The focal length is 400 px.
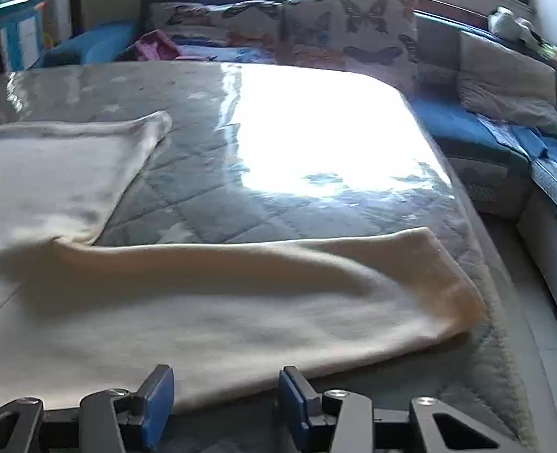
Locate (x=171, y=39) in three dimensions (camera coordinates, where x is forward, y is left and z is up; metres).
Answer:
(1.628, 0.448, 0.851)

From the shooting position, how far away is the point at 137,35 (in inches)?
66.37

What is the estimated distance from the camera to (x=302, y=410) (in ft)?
0.345

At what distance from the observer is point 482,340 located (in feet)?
0.687

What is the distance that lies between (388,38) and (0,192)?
1.818 m

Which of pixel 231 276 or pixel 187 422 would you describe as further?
pixel 231 276

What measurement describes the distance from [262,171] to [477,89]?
1854mm

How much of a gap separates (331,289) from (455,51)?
6.647ft

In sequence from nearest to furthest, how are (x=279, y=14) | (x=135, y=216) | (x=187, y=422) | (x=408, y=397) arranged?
(x=187, y=422), (x=408, y=397), (x=135, y=216), (x=279, y=14)

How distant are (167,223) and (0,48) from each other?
2.741 metres

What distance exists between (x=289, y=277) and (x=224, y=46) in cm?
167.8

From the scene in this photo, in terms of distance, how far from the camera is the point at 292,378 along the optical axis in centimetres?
12.9

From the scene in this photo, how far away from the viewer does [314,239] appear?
0.794ft

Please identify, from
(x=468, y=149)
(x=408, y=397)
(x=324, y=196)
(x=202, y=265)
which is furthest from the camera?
(x=468, y=149)

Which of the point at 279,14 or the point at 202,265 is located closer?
the point at 202,265

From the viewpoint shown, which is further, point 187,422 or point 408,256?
point 408,256

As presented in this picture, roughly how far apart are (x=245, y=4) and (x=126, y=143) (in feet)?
5.345

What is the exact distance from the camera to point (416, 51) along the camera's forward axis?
1.729 m

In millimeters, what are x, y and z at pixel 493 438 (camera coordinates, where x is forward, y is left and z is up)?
(71, -49, -44)

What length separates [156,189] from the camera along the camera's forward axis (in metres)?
0.293

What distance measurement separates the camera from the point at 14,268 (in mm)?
206

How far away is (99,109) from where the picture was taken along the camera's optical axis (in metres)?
0.425

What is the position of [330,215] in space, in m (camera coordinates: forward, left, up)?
(0.287, -0.037, 0.008)
